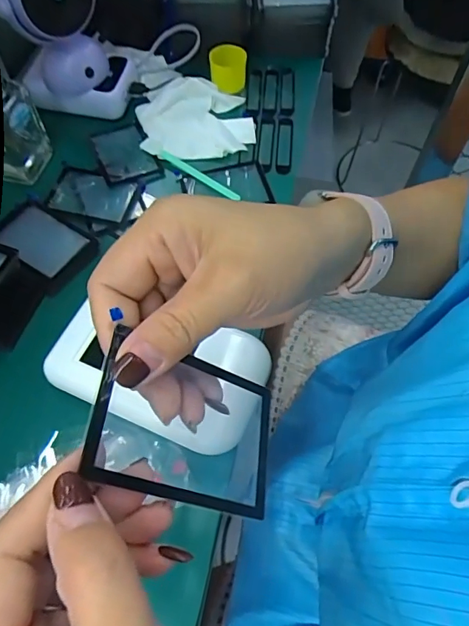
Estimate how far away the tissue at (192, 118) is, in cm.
48.7
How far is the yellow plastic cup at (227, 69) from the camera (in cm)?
51.1
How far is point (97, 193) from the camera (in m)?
0.441
